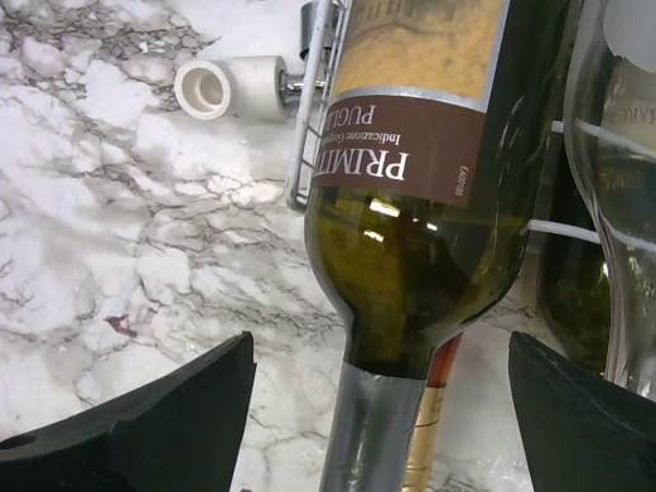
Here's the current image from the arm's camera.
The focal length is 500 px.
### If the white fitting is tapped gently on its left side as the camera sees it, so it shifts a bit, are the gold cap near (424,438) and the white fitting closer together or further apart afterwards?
closer together

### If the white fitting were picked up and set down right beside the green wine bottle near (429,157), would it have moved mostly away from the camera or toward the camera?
toward the camera

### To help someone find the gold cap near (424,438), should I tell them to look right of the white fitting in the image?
yes

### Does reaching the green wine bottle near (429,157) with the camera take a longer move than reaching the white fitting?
no

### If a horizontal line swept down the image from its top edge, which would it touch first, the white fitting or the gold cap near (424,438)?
the white fitting

